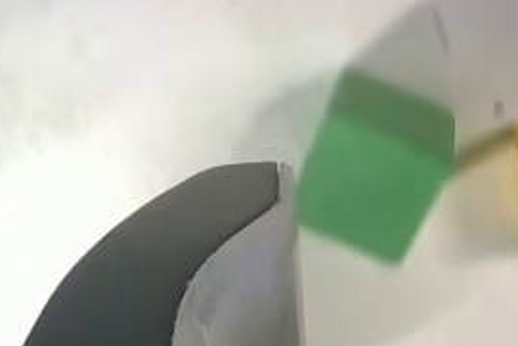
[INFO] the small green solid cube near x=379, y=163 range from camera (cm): 21.8
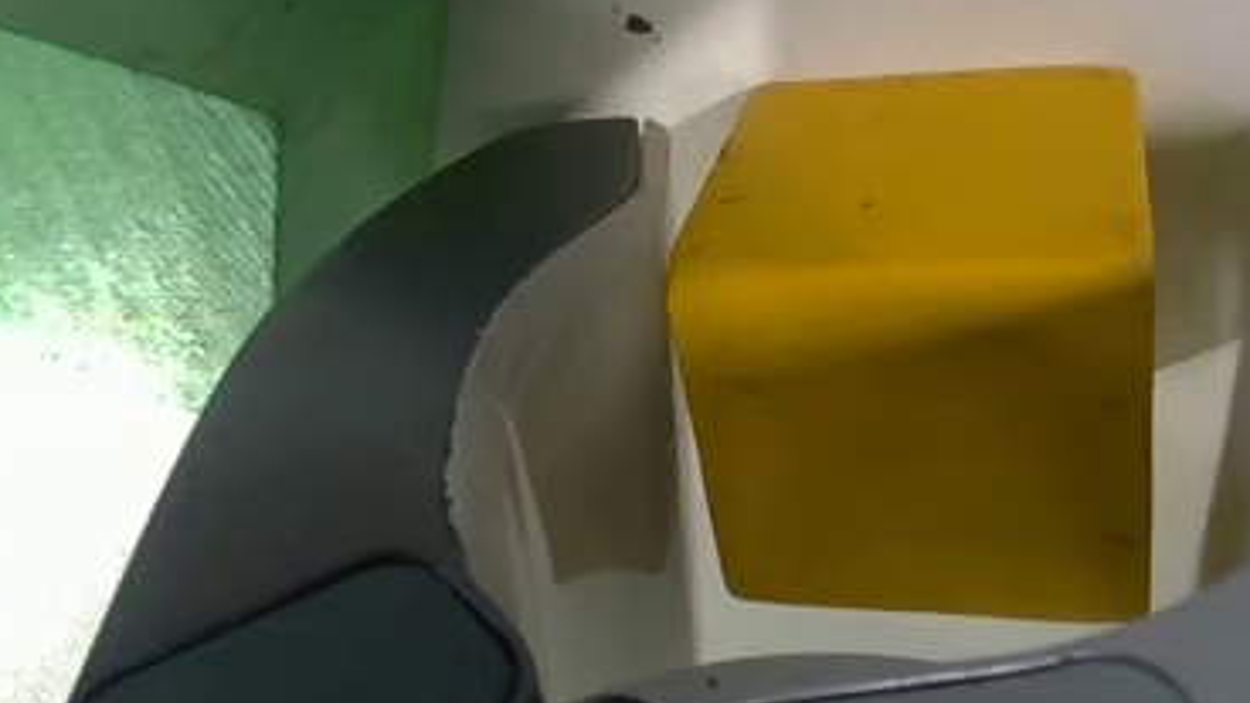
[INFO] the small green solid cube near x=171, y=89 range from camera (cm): 11.9
